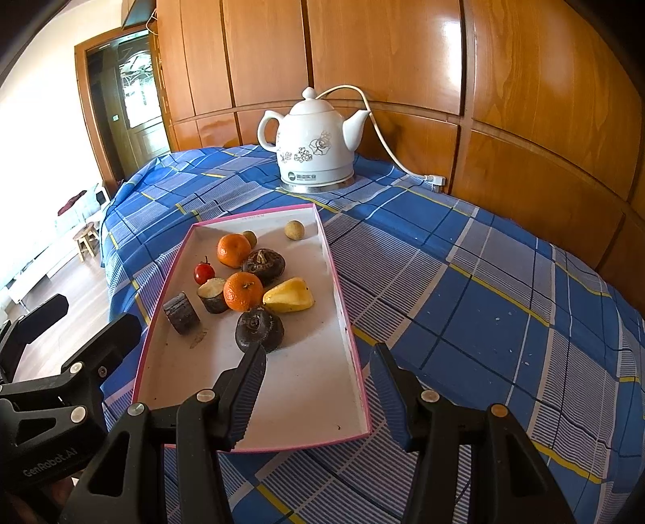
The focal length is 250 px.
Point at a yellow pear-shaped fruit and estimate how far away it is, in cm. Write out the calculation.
Location: (292, 295)
Edges: (280, 283), (293, 311)
Span in the image = √((293 - 280)² + (311 - 283)²) = 31 px
Physical span ≈ 2.8 cm
Distance from the camera = focal length × physical span / span in the image = 250 × 2.8 / 31 = 22.6 cm
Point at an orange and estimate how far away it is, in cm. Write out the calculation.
Location: (242, 288)
Edges: (224, 300), (261, 282)
Span in the image = √((261 - 224)² + (300 - 282)²) = 41 px
Physical span ≈ 3.9 cm
Distance from the camera = focal length × physical span / span in the image = 250 × 3.9 / 41 = 23.8 cm
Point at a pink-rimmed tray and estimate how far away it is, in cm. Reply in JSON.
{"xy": [312, 401], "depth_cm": 17.6}
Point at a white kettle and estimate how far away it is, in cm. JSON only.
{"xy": [317, 144], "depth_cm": 37.1}
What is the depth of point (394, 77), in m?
0.354
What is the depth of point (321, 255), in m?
0.297
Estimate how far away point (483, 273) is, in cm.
26.9
